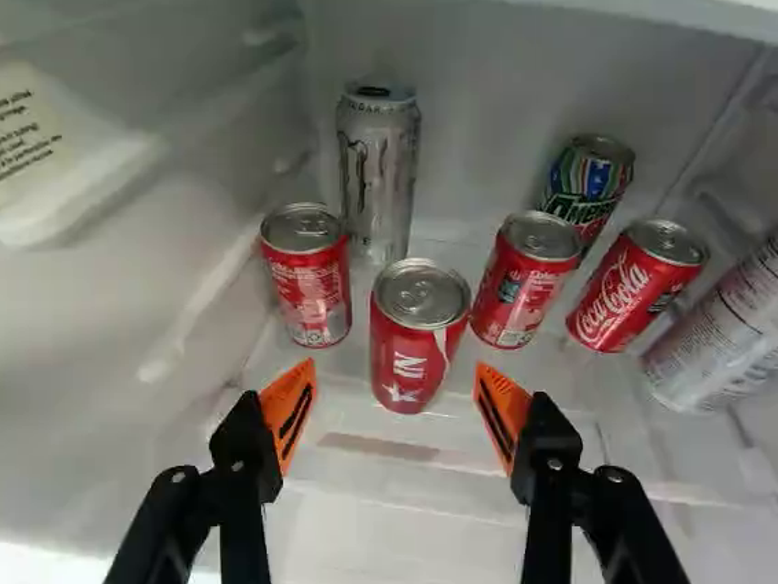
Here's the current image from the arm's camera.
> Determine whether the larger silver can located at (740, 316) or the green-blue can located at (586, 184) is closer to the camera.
The larger silver can
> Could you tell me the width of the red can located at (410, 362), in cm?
5.1cm
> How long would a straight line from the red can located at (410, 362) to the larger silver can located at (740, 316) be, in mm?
200mm
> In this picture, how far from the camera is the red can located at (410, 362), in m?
0.188m
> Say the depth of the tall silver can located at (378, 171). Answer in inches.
10.0in
